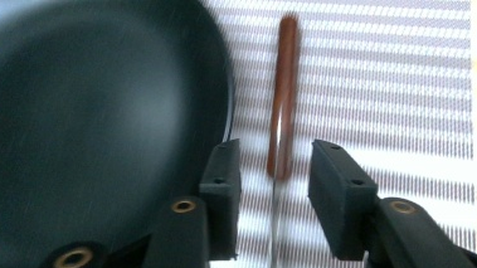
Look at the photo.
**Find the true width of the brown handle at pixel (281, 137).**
12 mm.

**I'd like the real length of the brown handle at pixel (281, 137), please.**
99 mm.

